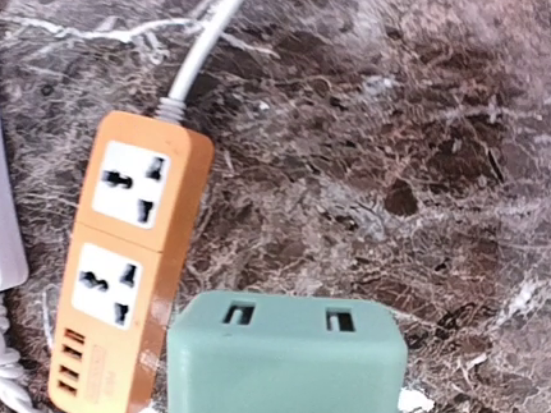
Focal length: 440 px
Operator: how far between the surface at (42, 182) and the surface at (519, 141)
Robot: ~25.9 cm
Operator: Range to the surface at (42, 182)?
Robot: ~23.5 cm
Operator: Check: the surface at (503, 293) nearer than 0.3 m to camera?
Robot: yes
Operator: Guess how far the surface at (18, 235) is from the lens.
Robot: ~23.2 cm
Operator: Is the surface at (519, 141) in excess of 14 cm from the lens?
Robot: yes
